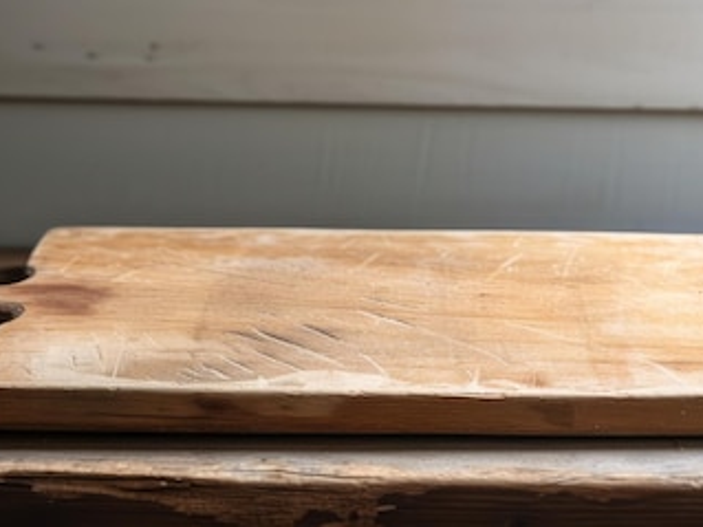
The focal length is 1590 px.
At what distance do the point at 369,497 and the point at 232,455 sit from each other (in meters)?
0.07

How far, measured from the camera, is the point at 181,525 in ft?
2.23

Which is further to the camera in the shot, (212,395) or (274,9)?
(274,9)

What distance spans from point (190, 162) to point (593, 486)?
1.60 feet

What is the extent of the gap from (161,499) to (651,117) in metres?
0.51

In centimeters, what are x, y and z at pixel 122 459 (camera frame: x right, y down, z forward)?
(-10, 8, 69)

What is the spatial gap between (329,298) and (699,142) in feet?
1.12

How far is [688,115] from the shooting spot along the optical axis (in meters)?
1.05

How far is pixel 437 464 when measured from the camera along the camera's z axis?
2.26 feet

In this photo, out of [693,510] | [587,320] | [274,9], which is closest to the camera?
[693,510]

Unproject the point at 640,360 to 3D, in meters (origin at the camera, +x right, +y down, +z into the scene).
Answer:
(0.14, 0.05, 0.75)

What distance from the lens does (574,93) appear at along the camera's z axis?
1.04m

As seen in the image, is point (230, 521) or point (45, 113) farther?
point (45, 113)

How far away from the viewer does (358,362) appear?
75 cm

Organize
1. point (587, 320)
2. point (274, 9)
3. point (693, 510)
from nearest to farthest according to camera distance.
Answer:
point (693, 510) → point (587, 320) → point (274, 9)

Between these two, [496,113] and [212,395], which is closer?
[212,395]

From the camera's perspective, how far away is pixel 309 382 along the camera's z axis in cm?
72

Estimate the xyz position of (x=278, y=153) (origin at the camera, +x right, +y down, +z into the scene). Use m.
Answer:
(-0.05, -0.07, 1.07)

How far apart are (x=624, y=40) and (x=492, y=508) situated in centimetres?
46

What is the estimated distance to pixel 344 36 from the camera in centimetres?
104

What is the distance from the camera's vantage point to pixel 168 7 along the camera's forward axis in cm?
104

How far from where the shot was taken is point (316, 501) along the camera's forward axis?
68 cm

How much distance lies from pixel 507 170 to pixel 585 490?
0.43 m
